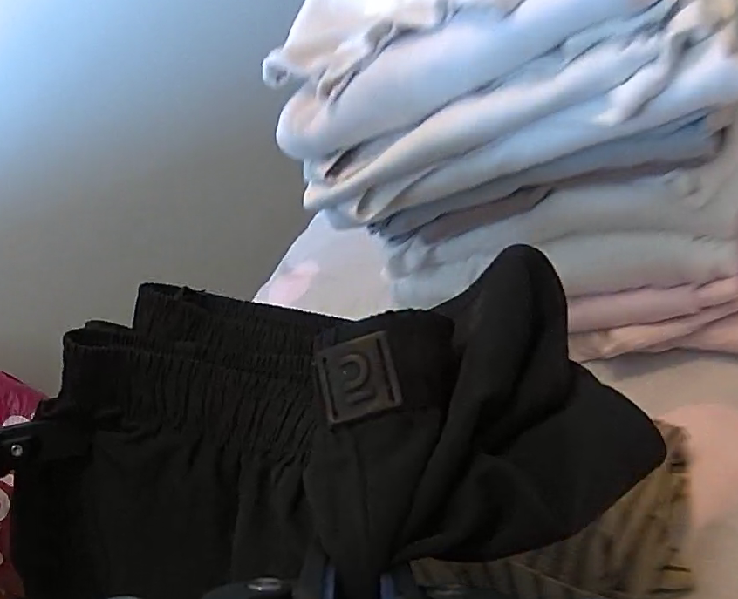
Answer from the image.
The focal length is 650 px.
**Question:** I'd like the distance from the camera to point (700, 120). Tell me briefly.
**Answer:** About 23.3 cm.

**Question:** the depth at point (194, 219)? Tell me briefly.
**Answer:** Depth: 149.3 cm.

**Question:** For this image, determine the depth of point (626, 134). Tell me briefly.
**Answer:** Maybe 24.4 cm.

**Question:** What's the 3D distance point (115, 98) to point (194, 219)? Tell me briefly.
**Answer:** It's about 34.5 cm.

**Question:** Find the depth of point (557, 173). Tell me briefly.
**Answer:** I'd estimate 29.1 cm.

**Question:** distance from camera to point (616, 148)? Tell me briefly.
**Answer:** The camera is 26.2 cm from point (616, 148).

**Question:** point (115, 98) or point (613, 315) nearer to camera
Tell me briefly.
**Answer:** That would be point (613, 315).

